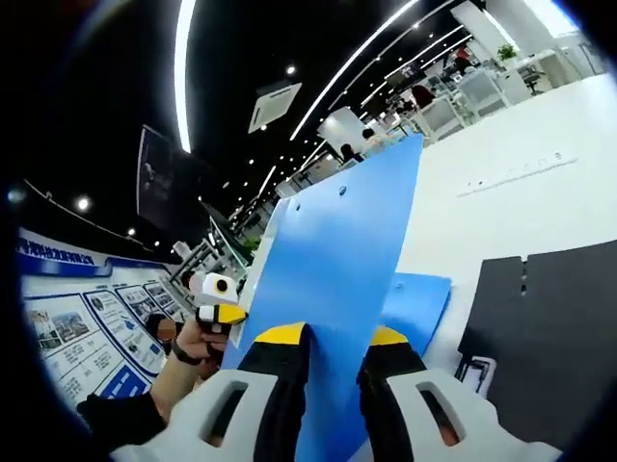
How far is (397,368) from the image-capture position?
2.77 inches

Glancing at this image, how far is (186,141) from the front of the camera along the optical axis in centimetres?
191.0

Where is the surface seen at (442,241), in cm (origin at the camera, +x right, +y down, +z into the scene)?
(19.6, 1.2, 31.8)

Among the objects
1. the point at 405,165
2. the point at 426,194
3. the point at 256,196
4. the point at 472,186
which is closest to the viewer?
the point at 405,165

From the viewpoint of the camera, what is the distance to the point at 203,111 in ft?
6.695

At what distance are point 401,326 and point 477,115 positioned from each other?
262.4cm

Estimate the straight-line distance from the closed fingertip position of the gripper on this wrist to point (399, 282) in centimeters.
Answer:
18.0

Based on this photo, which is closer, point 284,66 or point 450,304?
point 450,304

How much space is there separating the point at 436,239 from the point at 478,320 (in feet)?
0.701

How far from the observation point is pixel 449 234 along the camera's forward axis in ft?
1.032

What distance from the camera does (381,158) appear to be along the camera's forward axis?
0.436ft

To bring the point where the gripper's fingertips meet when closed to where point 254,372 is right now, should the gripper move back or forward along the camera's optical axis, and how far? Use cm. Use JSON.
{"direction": "back", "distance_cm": 6.3}

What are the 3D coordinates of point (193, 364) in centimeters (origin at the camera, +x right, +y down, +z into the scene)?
(-26.3, 25.1, 26.6)

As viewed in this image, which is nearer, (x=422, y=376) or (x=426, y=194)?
(x=422, y=376)

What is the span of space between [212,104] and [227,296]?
2972 mm

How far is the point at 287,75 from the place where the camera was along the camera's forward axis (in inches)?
103.80

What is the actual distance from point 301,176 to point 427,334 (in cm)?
540.5

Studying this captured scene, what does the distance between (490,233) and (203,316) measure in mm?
459

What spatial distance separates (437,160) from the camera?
0.647 meters

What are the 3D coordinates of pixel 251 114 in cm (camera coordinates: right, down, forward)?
(-132.5, -202.9, 282.5)

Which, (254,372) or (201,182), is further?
(201,182)

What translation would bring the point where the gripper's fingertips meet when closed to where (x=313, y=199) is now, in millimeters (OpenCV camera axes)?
(-27, -89, 71)

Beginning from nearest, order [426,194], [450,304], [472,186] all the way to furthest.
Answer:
[450,304] → [472,186] → [426,194]

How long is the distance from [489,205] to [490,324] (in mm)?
240

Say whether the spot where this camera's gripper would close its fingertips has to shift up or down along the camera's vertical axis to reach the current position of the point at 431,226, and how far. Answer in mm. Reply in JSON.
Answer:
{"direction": "up", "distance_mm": 70}

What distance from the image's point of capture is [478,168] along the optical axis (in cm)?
38.1

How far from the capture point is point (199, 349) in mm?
275
